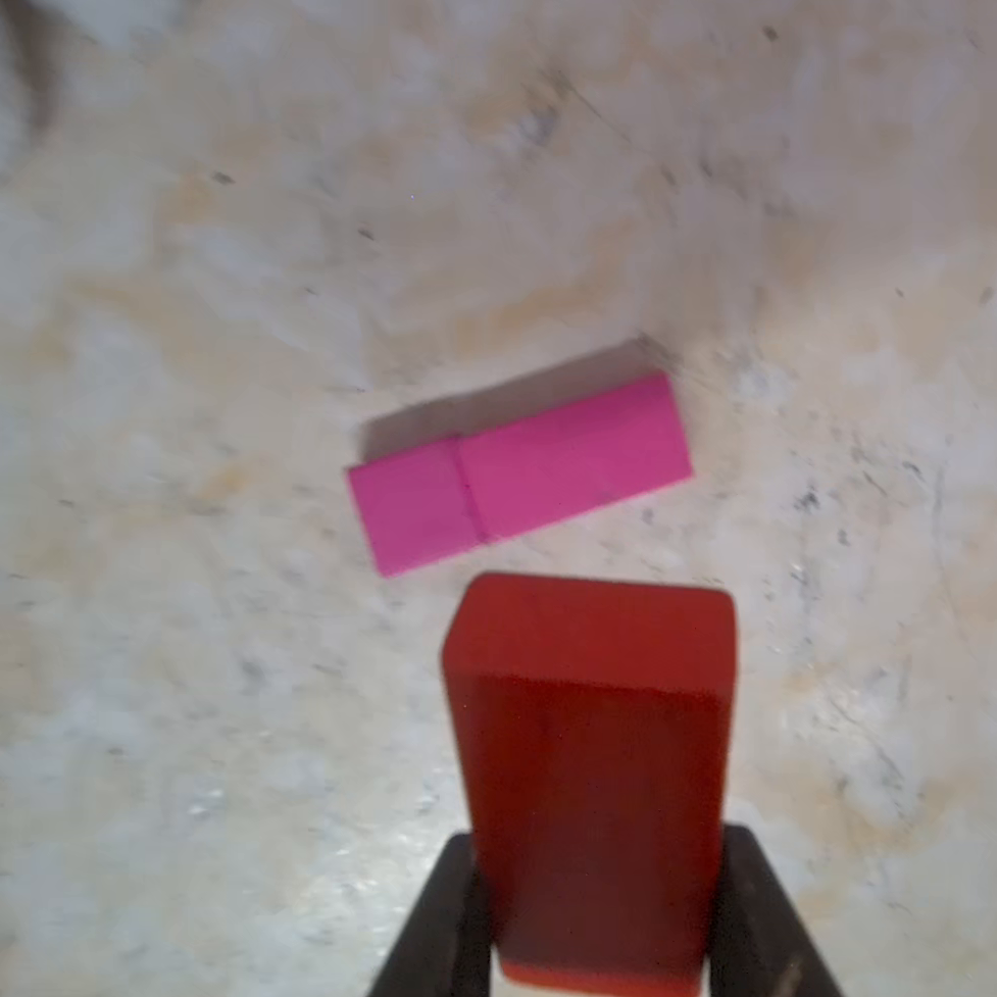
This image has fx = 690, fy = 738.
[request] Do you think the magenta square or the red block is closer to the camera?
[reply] The red block is in front.
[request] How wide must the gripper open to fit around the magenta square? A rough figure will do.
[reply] Something like 31 millimetres.
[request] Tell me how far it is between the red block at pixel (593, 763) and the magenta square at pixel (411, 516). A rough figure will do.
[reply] About 131 millimetres.
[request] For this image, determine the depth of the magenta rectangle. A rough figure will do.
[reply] Estimated at 191 millimetres.
